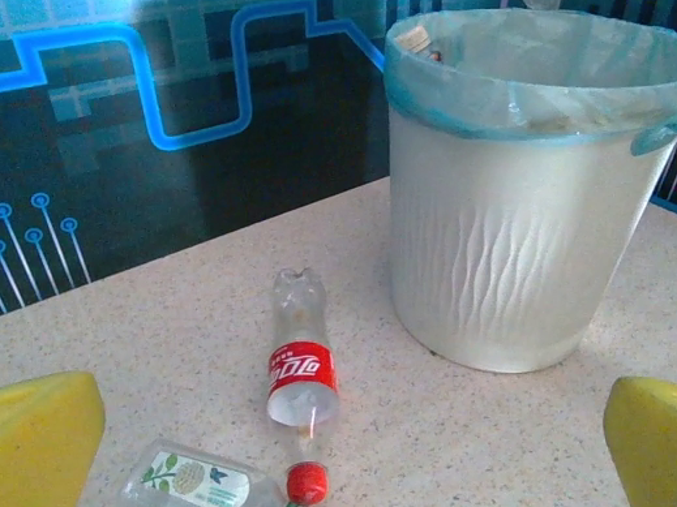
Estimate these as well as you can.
<question>Please state the horizontal and vertical adjustment that aligns the gripper's axis with the bottle at (x=301, y=405).</question>
<answer>left: 4.1 centimetres, down: 25.9 centimetres</answer>
<question>I'd like the distance from the camera to the bottle at (x=301, y=405).</question>
<answer>around 42.2 centimetres</answer>
<question>pointing at the red cap at (x=308, y=477): required horizontal and vertical move</question>
<answer>left: 3.1 centimetres, down: 26.8 centimetres</answer>
<question>Along the approach direction, how far must the gripper still advance to reach the red cap at (x=308, y=477)?</question>
<answer>around 17.6 centimetres</answer>
